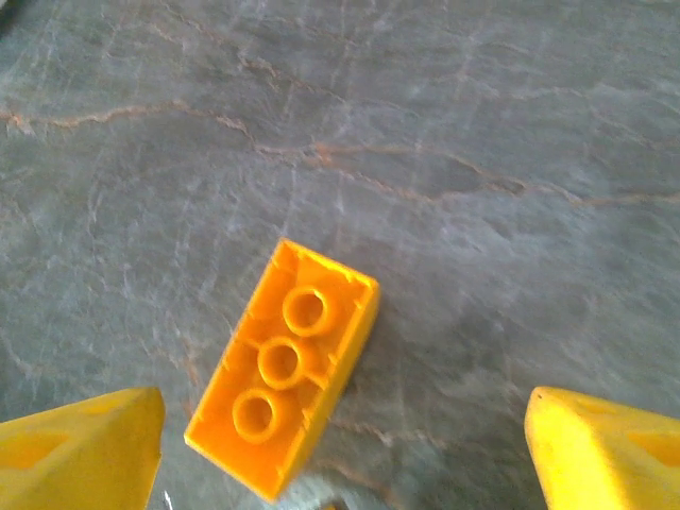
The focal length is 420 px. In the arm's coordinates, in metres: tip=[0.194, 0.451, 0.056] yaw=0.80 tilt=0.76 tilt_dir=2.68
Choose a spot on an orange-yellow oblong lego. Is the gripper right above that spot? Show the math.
Orange-yellow oblong lego: at (285, 367)
Where the gripper would land: (379, 395)
Gap right in the image ≈ -0.024 m
Gap up in the image ≈ 0.009 m
Image right, in the arm's axes = (cos(yaw), sin(yaw)) = (cos(0.80), sin(0.80)) = (0.697, 0.717)
Image up, in the arm's axes = (-sin(yaw), cos(yaw)) = (-0.717, 0.697)
Move = gap right * image right + gap up * image up = -0.024 * (0.697, 0.717) + 0.009 * (-0.717, 0.697) = (-0.023, -0.011) m
New position = tip + move = (0.194, 0.451) + (-0.023, -0.011) = (0.171, 0.440) m
Distance to move = sqrt((-0.023)^2 + (-0.011)^2) = 0.025 m
Lined up (within 0.02 m)? 0.025 >= 0.02, so no
